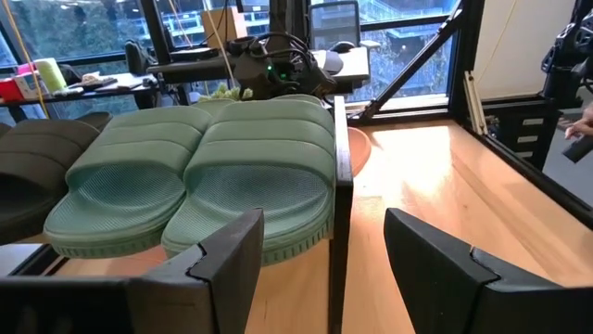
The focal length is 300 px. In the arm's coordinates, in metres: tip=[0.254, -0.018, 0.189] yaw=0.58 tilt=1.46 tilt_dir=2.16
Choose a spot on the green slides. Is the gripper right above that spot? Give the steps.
Green slides: at (205, 176)
Spot straight below the gripper: below the picture
Gap right in the picture: about -0.077 m
Gap up in the picture: about 0.091 m
Picture right, in the arm's axes = (cos(yaw), sin(yaw)) = (cos(0.58), sin(0.58)) = (0.836, 0.548)
Picture up, in the arm's axes = (-sin(yaw), cos(yaw)) = (-0.548, 0.836)
Move = gap right * picture right + gap up * picture up = -0.077 * (0.836, 0.548) + 0.091 * (-0.548, 0.836) = (-0.114, 0.034) m
Goal = tip + move = (0.254, -0.018) + (-0.114, 0.034) = (0.140, 0.016) m
Distance to move = sqrt((-0.114)^2 + 0.034^2) = 0.119 m
Lined up (within 0.02 m)? 0.119 >= 0.02, so no
